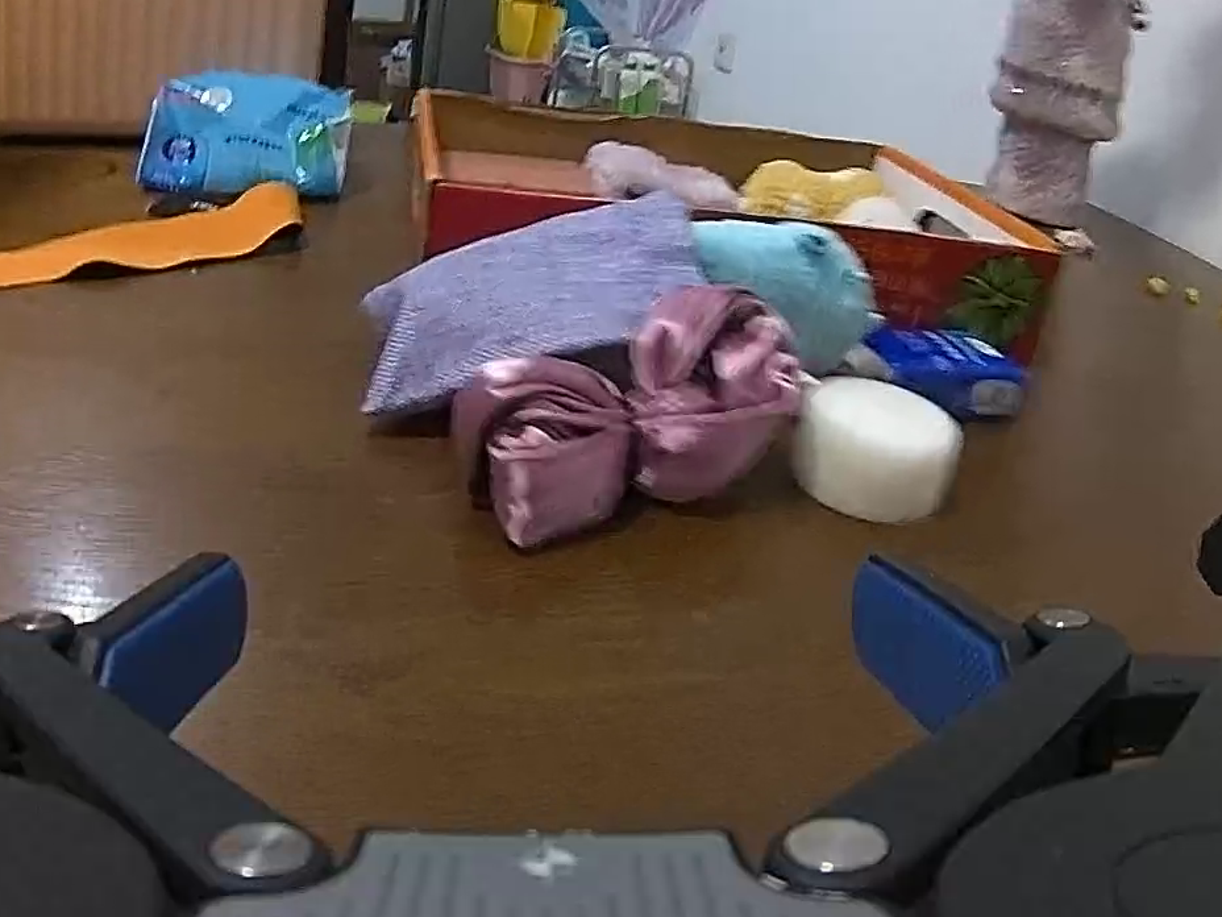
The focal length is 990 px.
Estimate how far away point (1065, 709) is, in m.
0.075
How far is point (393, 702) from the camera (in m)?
0.228
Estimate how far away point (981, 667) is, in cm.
9.9
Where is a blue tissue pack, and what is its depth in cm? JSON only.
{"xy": [224, 133], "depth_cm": 57.6}
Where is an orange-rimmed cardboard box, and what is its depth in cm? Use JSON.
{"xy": [969, 289], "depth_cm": 46.0}
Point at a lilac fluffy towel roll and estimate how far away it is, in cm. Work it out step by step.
Location: (574, 282)
Endpoints: (381, 351), (693, 241)
Apparent span = sqrt((693 - 381)^2 + (351 - 241)^2) = 331 px
Actual span: about 12.6 cm
Distance = focal length * actual span / apparent span = 990 * 12.6 / 331 = 37.7 cm
